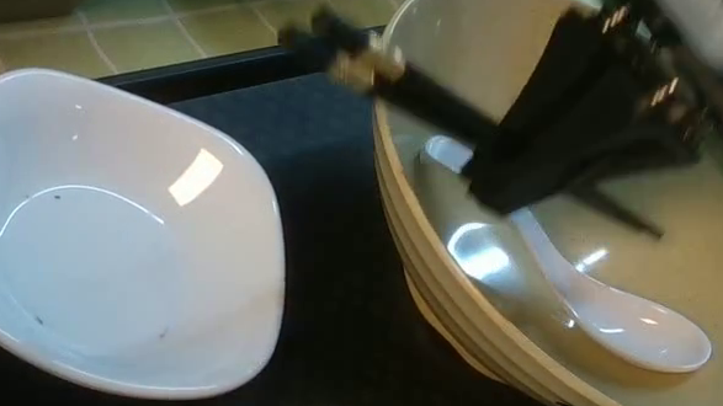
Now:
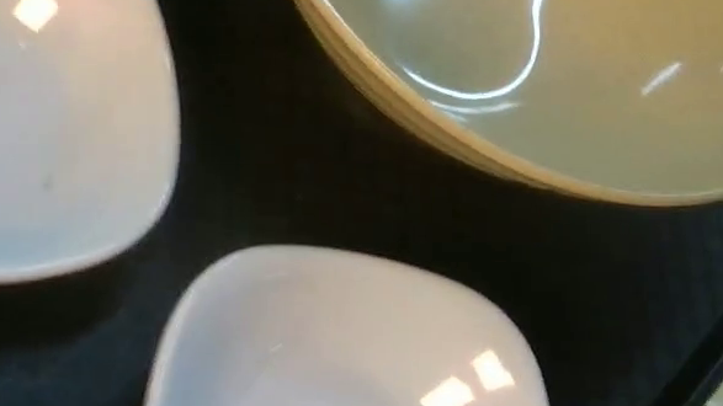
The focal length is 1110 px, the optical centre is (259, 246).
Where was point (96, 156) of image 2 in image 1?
[210, 319]
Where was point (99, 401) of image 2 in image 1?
out of view
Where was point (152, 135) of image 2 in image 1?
[261, 309]
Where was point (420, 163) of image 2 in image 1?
[471, 391]
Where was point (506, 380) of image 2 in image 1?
out of view
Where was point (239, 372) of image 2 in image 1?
out of view
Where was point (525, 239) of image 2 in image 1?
out of view
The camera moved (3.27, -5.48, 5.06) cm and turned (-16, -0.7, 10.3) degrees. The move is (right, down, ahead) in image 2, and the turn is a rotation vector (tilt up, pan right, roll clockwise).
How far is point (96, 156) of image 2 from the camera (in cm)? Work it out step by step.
Same point in image 1: (210, 319)
Lens distortion: small
With the camera's turn undone = (210, 319) rotated by (16, 0.7, -10.3) degrees = (209, 14)
Disparity in y = 14 - 156 = -142 px
Pixels from centre = 14 - 246 = -232 px
Depth = (focal length · move down - pixels from centre · move ahead) / disparity = (1110 · (-5.48) - (-232) · 5.06) / (-142) = (-6082.8 - (-1173.92)) / (-142) = -4908.88 / (-142) = 34.6 cm
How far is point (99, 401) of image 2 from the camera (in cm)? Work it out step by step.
Same point in image 1: out of view, so can't triangulate
Depth ≈ 32.7 cm
